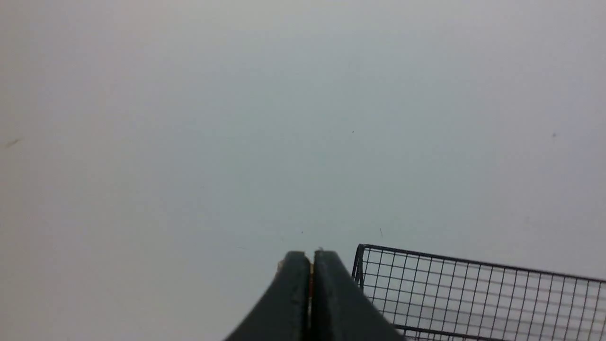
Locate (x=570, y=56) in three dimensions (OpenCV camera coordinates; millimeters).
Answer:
(340, -153, 550)

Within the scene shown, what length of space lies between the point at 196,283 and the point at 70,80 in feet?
1.002

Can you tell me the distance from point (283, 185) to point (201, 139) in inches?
4.81

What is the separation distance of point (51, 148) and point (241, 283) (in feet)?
0.983

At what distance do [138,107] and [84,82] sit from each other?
0.073 metres

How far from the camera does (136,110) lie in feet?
1.796

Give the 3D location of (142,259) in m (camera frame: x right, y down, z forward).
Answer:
(-0.216, 0.112, 0.570)

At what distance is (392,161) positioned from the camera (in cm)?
56.4

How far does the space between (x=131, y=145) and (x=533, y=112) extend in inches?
20.57

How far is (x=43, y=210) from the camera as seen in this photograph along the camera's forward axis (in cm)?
55.8

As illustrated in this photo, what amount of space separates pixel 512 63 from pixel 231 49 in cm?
36.0

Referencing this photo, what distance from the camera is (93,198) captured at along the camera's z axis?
1.832 feet

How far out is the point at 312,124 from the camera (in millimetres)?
557

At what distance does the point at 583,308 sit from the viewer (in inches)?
23.70

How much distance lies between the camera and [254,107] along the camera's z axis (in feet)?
1.817

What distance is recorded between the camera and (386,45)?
545 millimetres

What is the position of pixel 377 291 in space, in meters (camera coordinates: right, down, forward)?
(0.099, 0.157, 0.584)

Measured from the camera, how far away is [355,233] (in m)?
0.577
